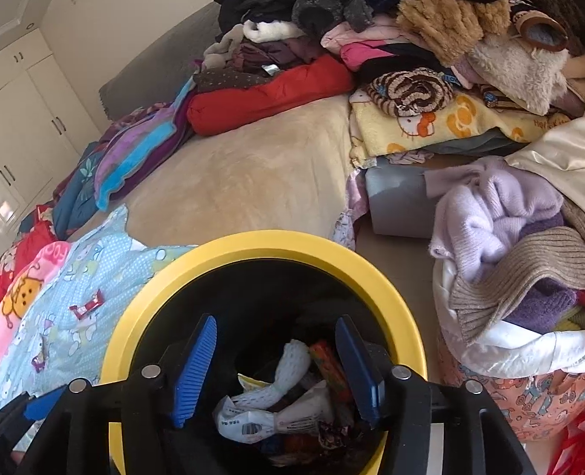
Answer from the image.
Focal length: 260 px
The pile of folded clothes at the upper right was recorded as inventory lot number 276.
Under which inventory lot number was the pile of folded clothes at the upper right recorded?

The pile of folded clothes was recorded as inventory lot number 276.

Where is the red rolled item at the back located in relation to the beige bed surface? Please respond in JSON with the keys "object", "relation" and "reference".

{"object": "red rolled item", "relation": "on", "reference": "beige bed surface"}

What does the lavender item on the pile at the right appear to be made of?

Soft fabric

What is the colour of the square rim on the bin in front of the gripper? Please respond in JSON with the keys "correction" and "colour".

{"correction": "The rim is round, not square.", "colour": "yellow"}

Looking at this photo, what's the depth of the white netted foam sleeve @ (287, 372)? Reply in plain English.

The camera is separated from the white netted foam sleeve @ (287, 372) by 31.7 centimeters.

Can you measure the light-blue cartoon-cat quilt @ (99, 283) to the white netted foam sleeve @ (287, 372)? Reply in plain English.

Going straight from the light-blue cartoon-cat quilt @ (99, 283) to the white netted foam sleeve @ (287, 372) covers 35.4 centimeters.

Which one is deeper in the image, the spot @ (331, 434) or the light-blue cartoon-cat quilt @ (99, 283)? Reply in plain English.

Of the pair the light-blue cartoon-cat quilt @ (99, 283) and the spot @ (331, 434), the one farther out is the light-blue cartoon-cat quilt.

